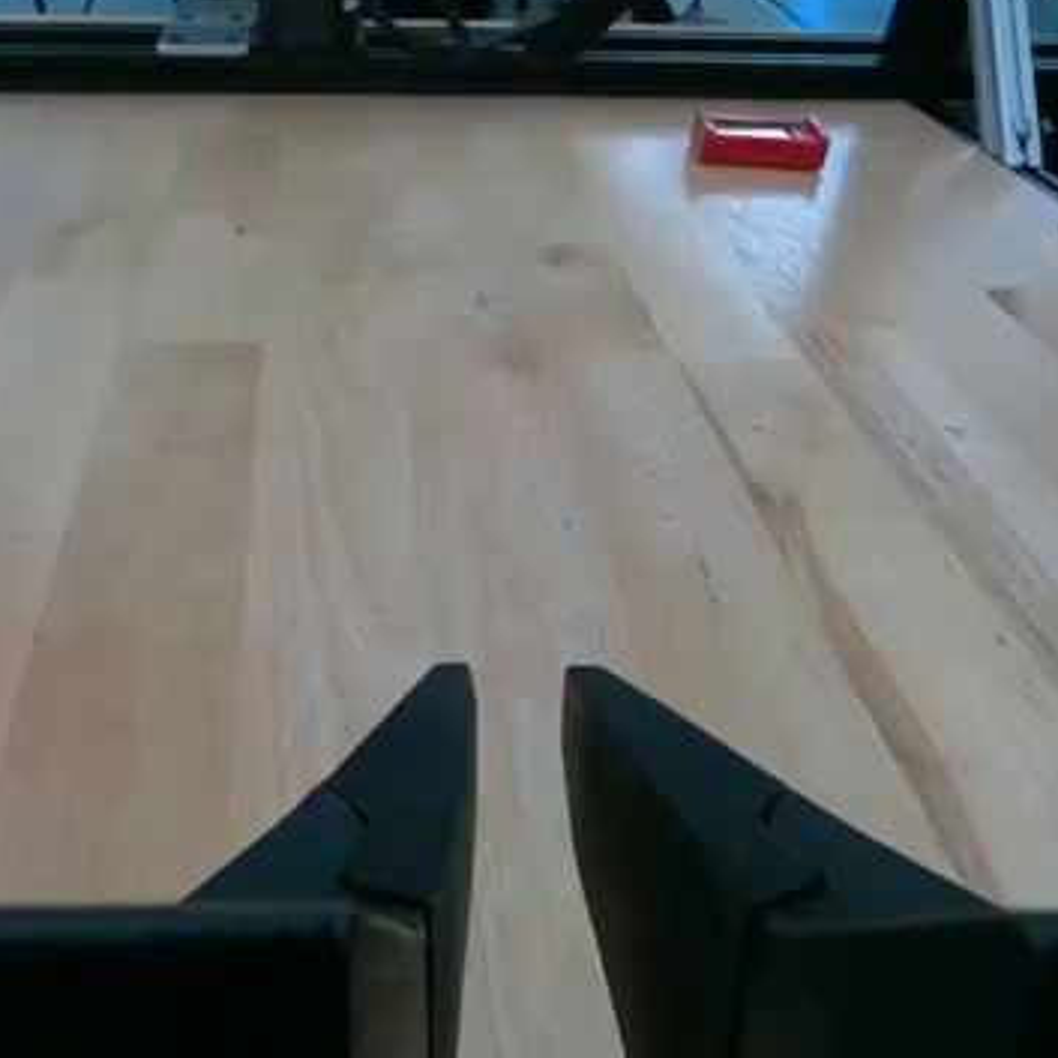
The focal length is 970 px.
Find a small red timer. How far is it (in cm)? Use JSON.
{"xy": [738, 139], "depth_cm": 47.0}
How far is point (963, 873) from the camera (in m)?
0.183
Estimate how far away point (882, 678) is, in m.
0.221
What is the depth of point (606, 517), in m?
0.262
